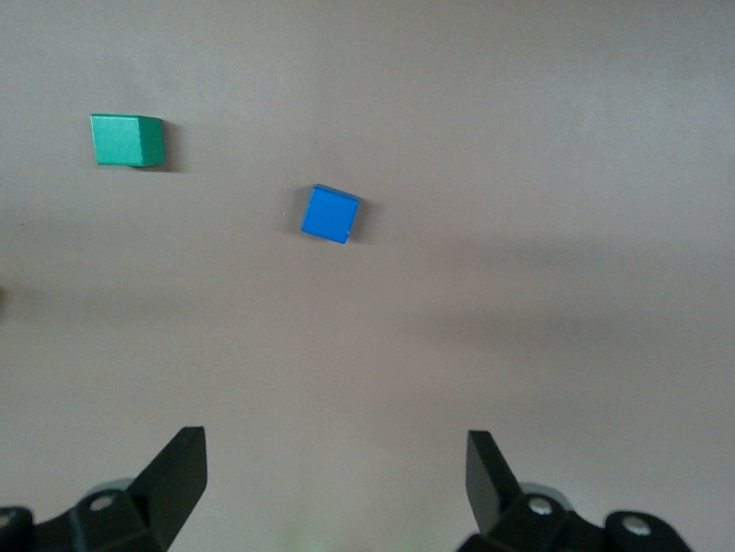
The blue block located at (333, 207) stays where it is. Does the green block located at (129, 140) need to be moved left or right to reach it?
Right
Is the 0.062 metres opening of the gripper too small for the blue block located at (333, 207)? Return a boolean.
False
